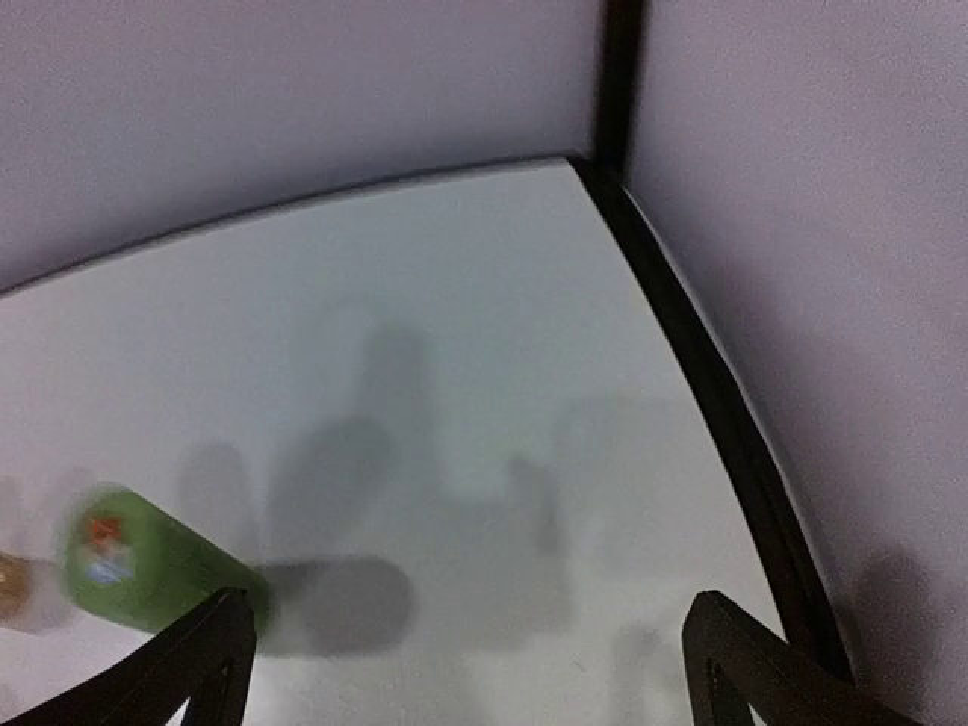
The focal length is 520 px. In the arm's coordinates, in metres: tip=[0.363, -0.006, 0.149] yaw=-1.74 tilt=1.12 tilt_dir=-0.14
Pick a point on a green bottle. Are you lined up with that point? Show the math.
Green bottle: pixel (139, 567)
Where the gripper would land if lowered vertically: (488, 675)
Gap right in the image ≈ -0.114 m
Gap up in the image ≈ 0.016 m
Image right, in the arm's axes = (cos(yaw), sin(yaw)) = (cos(-1.74), sin(-1.74)) = (-0.168, -0.986)
Image up, in the arm's axes = (-sin(yaw), cos(yaw)) = (0.986, -0.168)
Move = gap right × image right + gap up × image up = -0.114 × (-0.168, -0.986) + 0.016 × (0.986, -0.168) = (0.035, 0.110) m
Target = tip + move = (0.363, -0.006) + (0.035, 0.110) = (0.398, 0.104) m
Length of the move = √(0.035² + 0.110²) = 0.115 m
Lined up (within 0.02 m)? 0.115 ≥ 0.02, so no
